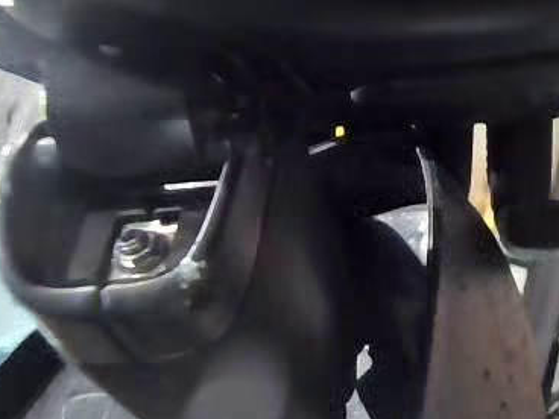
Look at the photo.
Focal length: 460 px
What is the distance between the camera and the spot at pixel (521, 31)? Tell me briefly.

It's about 47 mm away.

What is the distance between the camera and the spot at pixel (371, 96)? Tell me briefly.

It's roughly 64 mm from the lens.

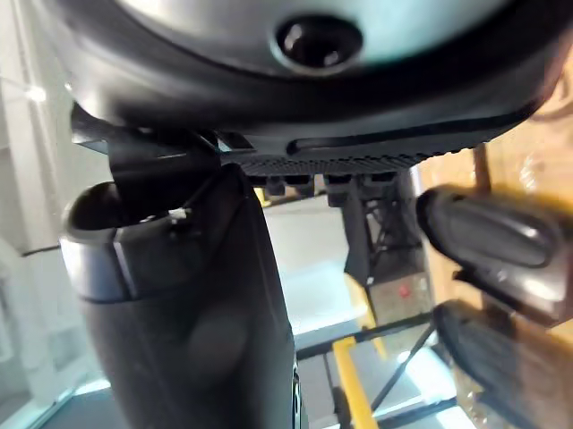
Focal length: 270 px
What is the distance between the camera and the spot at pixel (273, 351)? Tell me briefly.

It's about 73 mm away.

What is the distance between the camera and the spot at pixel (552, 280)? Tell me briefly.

It's roughly 303 mm from the lens.

